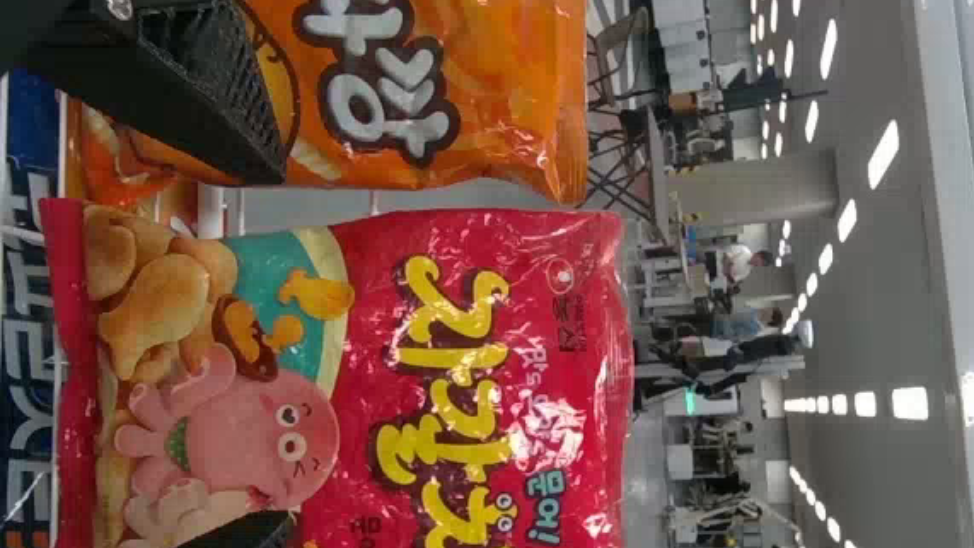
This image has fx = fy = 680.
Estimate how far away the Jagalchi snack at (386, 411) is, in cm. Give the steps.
Real size ≈ 23.4 cm
Endpoints: (64, 406), (628, 415)
Size in pixels = √((628 − 64)² + (415 − 406)²) = 564 px
Depth = focal length × real size ÷ size in pixels = 680 × 23.4 ÷ 564 = 28.2 cm
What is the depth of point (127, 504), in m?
0.251
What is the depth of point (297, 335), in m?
0.257
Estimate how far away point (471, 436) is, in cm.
27.1
